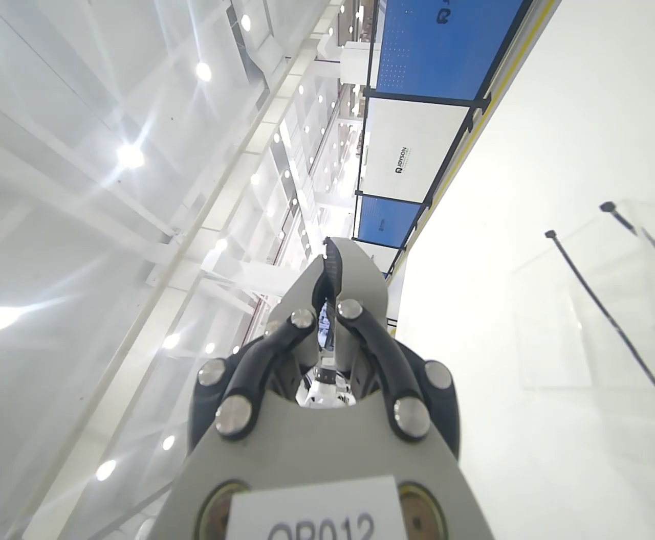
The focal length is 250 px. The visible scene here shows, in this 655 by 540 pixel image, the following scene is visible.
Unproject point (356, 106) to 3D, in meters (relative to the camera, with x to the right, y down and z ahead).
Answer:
(1.112, -6.613, 10.072)

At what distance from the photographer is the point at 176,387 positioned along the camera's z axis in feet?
21.181

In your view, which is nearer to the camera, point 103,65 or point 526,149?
point 526,149

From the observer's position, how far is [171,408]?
20.957 ft

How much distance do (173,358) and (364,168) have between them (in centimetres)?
695.8

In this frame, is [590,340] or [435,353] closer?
[590,340]

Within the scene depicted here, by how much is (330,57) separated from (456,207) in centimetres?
1176.2

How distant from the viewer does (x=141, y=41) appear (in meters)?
4.714

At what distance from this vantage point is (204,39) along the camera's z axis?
5939mm

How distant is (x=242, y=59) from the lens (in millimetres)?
7329

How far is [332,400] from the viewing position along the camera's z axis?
2.020 ft

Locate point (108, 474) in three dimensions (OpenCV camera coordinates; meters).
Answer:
(-4.936, 4.789, 4.949)

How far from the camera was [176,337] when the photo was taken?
19.845 ft

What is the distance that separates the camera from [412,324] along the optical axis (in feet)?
2.137

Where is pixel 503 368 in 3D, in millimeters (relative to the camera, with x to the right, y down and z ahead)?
(183, 118, 245)

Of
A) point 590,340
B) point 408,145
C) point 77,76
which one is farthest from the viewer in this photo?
point 77,76

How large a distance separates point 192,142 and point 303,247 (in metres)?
5.302

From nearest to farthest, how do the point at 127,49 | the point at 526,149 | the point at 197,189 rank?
the point at 526,149 < the point at 127,49 < the point at 197,189

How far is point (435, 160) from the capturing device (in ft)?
9.001

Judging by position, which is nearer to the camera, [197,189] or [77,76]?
[77,76]

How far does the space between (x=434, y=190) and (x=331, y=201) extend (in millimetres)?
6742

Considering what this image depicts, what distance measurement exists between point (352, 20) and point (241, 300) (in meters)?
11.956

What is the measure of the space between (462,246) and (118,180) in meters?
6.886
